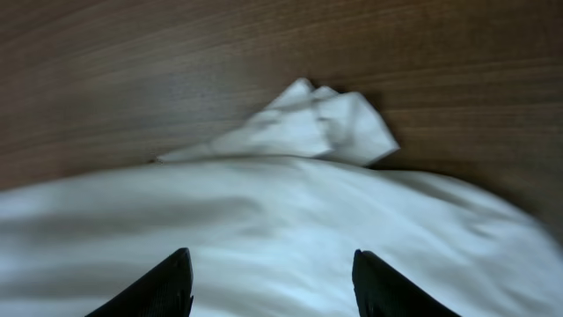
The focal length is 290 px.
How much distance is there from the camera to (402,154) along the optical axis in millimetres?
215

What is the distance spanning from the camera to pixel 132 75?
0.975 feet

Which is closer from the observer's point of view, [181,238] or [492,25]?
[492,25]

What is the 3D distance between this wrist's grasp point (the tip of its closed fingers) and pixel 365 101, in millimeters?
157

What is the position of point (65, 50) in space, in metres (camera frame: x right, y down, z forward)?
(-0.247, -0.124, 0.327)

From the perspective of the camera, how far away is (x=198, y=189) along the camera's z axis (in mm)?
294

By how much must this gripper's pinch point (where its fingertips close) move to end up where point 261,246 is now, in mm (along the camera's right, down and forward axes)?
(-16, 48, 169)

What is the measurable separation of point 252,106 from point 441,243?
18.7cm

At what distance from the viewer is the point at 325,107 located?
0.222m

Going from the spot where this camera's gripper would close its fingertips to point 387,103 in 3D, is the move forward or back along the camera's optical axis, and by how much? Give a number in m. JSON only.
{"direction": "forward", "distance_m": 0.117}

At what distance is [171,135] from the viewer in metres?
0.294

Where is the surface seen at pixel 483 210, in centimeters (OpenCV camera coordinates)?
(14.6, 3.8, 20.2)

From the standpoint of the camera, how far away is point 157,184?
0.315 metres

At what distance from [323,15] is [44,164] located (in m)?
0.417

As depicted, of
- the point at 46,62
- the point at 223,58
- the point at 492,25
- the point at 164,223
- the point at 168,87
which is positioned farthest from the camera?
the point at 46,62

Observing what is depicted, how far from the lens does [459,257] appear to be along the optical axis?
20.9cm

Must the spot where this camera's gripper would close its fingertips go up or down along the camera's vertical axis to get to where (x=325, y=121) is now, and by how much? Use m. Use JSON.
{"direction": "up", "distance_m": 0.063}

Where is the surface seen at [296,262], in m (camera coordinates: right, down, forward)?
(0.015, 0.093, 0.252)

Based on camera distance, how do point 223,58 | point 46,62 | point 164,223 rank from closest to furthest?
point 223,58 → point 164,223 → point 46,62

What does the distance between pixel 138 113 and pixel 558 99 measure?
34.9 cm

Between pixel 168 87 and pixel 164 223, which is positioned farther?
pixel 164 223

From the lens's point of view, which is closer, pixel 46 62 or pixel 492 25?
pixel 492 25

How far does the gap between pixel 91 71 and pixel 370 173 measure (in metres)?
0.317

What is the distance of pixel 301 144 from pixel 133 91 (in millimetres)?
194

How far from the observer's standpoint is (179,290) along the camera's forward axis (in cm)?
8.1

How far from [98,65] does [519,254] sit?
419 mm

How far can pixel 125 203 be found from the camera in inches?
13.06
